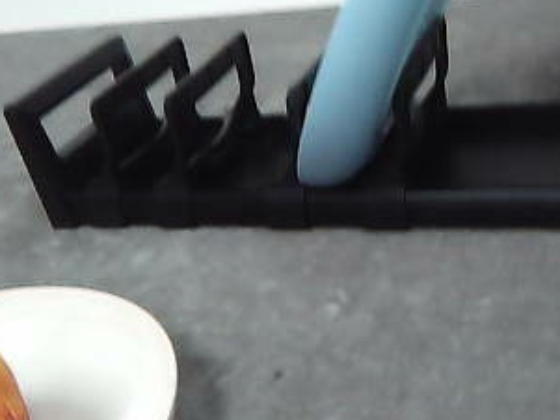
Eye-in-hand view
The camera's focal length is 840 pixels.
quick q: the surface at (34, 352) under 90 centimetres from the cam? True or false? -> true
Next: the surface at (514, 233) or the surface at (97, 105), which is closer to the camera? -> surface at (514, 233)
Between the surface at (214, 341) and the surface at (190, 242), how much farther out is the latter? Give it in cm. -> 8.5
